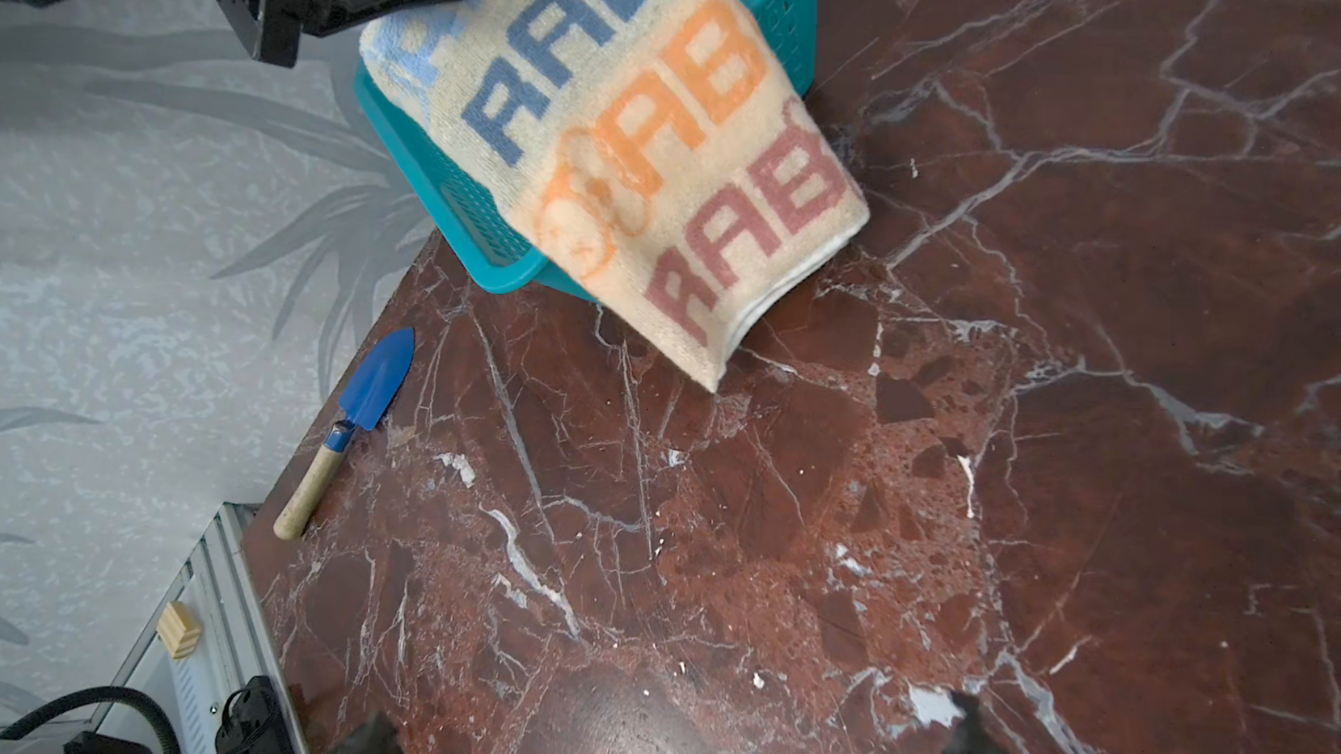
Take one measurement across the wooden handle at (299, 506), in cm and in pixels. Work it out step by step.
Physical span ≈ 8.7 cm
Endpoints: (282, 539), (331, 450)
Span in the image = sqrt((331 - 282)^2 + (539 - 450)^2) = 102 px
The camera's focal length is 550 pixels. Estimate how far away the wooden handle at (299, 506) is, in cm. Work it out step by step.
Distance = focal length * physical span / span in the image = 550 * 8.7 / 102 = 46.9 cm
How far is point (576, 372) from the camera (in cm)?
39.0
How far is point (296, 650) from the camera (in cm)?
46.7
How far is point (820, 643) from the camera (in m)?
0.262
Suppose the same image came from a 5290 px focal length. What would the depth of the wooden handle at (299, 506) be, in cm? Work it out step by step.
Distance = focal length * physical span / span in the image = 5290 * 8.7 / 102 = 451.2 cm
